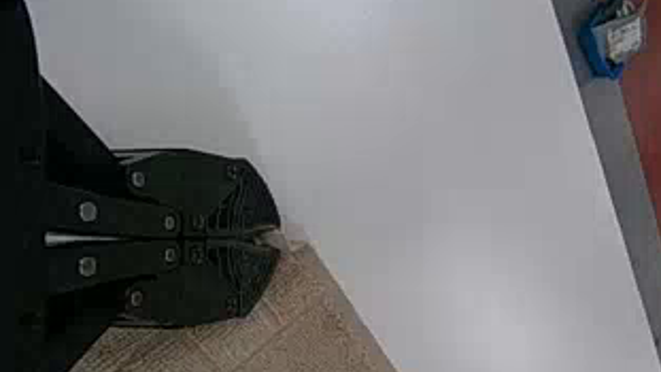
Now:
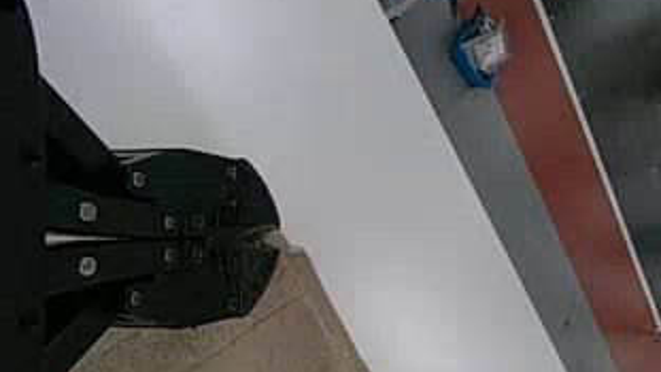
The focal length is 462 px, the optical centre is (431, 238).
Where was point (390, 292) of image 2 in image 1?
[505, 315]
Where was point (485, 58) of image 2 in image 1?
[617, 45]
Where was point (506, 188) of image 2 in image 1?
[615, 188]
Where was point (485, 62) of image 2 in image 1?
[616, 50]
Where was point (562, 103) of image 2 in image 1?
out of view
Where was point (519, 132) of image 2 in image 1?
[640, 130]
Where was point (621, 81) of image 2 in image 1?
out of view
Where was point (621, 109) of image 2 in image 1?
out of view
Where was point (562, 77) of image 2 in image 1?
out of view
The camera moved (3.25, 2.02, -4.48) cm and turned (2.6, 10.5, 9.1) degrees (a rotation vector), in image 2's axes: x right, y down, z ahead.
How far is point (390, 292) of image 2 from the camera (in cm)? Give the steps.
Match in image 1: (505, 315)
Lens distortion: small
Corrected for the turn = (505, 315) rotated by (-2.6, -10.5, -9.1) degrees = (433, 329)
Shift in x = 433 - 390 = 43 px
Pixels from centre = 433 - 431 = 2 px
Depth = (focal length · move right - pixels from centre · move ahead) / shift = (462 · 3.25 - 2 · (-4.48)) / 43 = (1501.5 - (-8.96)) / 43 = 1510.46 / 43 = 35.1 cm
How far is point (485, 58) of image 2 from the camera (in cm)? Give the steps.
Match in image 1: (617, 45)
Lens distortion: small
Corrected for the turn = (617, 45) rotated by (-2.6, -10.5, -9.1) degrees = (494, 59)
Shift in x = 494 - 485 = 9 px, too small to triangulate
Estimated depth ≈ 189.7 cm
